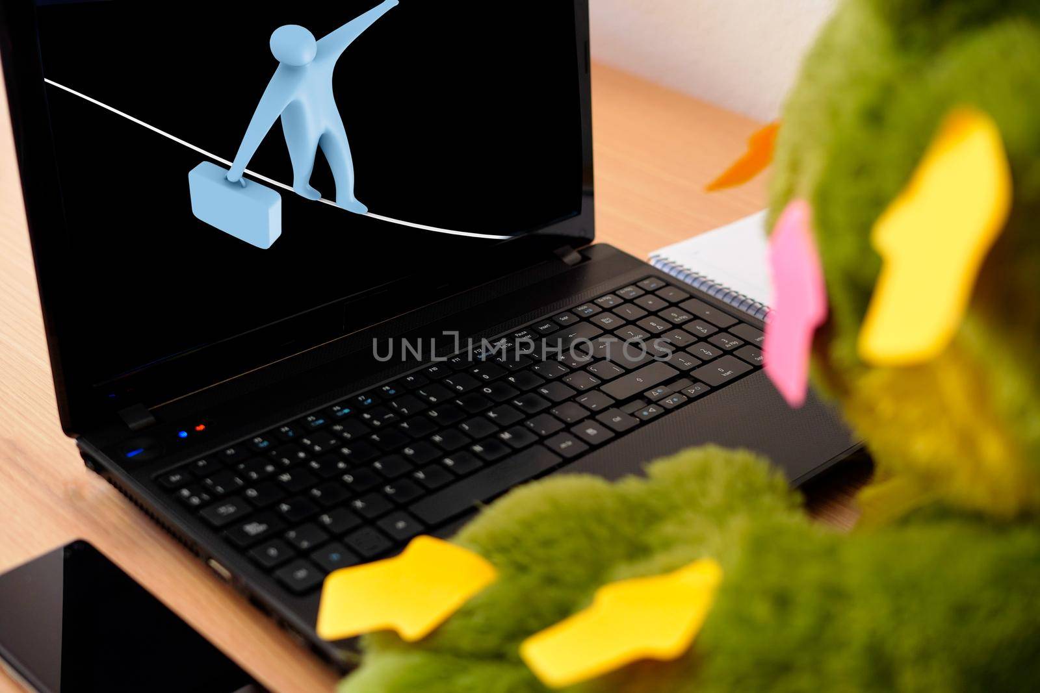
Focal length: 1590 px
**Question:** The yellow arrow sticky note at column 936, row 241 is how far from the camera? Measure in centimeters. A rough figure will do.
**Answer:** 48cm from the camera.

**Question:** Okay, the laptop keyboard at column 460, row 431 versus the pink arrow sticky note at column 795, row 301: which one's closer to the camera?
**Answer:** The pink arrow sticky note is in front.

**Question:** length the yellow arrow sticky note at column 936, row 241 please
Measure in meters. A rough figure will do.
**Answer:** Approximately 0.08m.

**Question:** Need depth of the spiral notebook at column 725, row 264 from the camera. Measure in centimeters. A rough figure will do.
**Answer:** 96cm or so.

